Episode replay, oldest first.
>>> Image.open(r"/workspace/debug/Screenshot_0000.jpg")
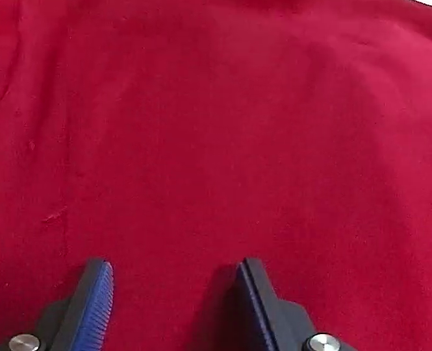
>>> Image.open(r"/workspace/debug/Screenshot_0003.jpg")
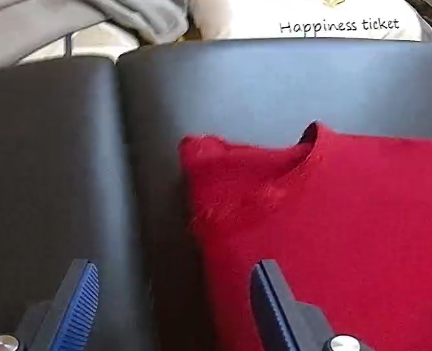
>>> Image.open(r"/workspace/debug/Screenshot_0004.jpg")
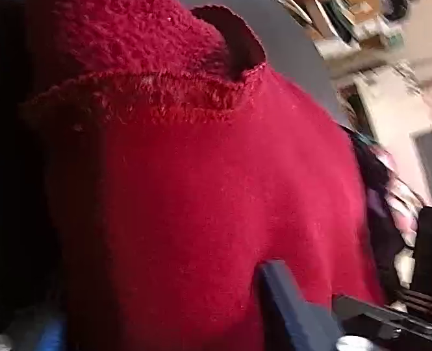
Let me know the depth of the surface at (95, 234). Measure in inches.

3.7in

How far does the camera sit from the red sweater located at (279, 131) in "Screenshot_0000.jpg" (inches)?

6.5in

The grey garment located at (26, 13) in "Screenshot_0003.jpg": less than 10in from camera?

No

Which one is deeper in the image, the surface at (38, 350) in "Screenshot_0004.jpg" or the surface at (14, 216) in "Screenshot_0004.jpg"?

The surface at (14, 216) in "Screenshot_0004.jpg"

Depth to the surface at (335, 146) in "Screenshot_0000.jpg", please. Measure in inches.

6.3in

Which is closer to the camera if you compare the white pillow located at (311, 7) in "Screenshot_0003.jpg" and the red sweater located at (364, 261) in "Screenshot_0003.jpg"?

The red sweater

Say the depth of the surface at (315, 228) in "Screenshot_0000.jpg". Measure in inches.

5.4in

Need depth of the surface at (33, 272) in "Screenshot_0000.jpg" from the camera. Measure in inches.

4.6in

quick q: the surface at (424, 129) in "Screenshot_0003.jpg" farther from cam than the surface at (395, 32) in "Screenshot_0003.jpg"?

No

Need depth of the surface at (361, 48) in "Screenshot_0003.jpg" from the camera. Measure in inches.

18.1in

